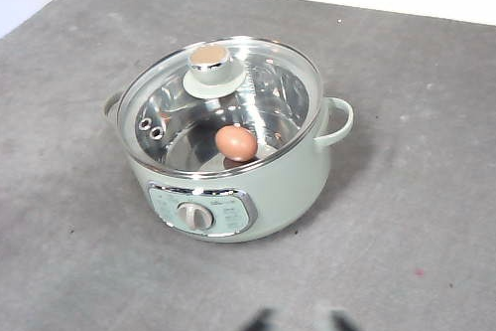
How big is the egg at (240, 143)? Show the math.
True size ~ 4.8 cm
Opposite edges: (215, 143), (256, 143)
Size in pixels = 256 - 215 = 41 px
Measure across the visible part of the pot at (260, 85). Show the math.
True size ~ 22.6 cm
Opposite edges: (139, 184), (321, 93)
Size in pixels = sqrt((321 - 139)**2 + (184 - 93)**2) = 203 px
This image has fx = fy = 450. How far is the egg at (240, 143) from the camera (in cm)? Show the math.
Depth = focal length * true size / size in pixels = 450 * 4.8 / 41 = 52.7 cm
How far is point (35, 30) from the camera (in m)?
0.890
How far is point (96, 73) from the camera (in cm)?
78.5
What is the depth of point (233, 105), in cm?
57.9
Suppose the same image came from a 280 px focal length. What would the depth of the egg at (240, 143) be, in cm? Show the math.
Depth = focal length * true size / size in pixels = 280 * 4.8 / 41 = 32.8 cm
